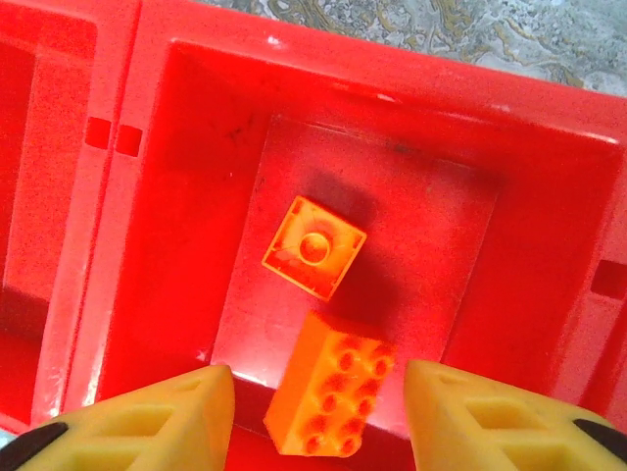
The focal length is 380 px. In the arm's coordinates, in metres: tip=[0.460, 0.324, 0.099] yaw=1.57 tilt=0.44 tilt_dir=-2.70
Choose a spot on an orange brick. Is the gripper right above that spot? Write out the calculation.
Orange brick: at (338, 367)
Going straight down, the gripper lands at: (342, 330)
Error right in the picture ~ -0.001 m
Error up in the picture ~ -0.012 m
Picture right, in the arm's axes = (cos(yaw), sin(yaw)) = (cos(1.57), sin(1.57)) = (0.001, 1.000)
Picture up, in the arm's axes = (-sin(yaw), cos(yaw)) = (-1.000, 0.001)
Move = error right * picture right + error up * picture up = -0.001 * (0.001, 1.000) + (-0.012) * (-1.000, 0.001) = (0.012, -0.001) m
Goal = tip + move = (0.460, 0.324) + (0.012, -0.001) = (0.472, 0.323) m
Length of the move = sqrt(0.012**2 + (-0.001)**2) = 0.012 m
Lined up (within 0.02 m)? 0.012 < 0.02, so yes
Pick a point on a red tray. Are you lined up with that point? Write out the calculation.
Red tray: at (57, 195)
Going straight down, the gripper lands at: (342, 330)
Error right in the picture ~ -0.143 m
Error up in the picture ~ 0.054 m
Picture right, in the arm's axes = (cos(yaw), sin(yaw)) = (cos(1.57), sin(1.57)) = (0.001, 1.000)
Picture up, in the arm's axes = (-sin(yaw), cos(yaw)) = (-1.000, 0.001)
Move = error right * picture right + error up * picture up = -0.143 * (0.001, 1.000) + 0.054 * (-1.000, 0.001) = (-0.054, -0.143) m
Goal = tip + move = (0.460, 0.324) + (-0.054, -0.143) = (0.406, 0.181) m
Length of the move = sqrt((-0.054)**2 + (-0.143)**2) = 0.153 m
Lined up (within 0.02 m)? 0.153 >= 0.02, so no
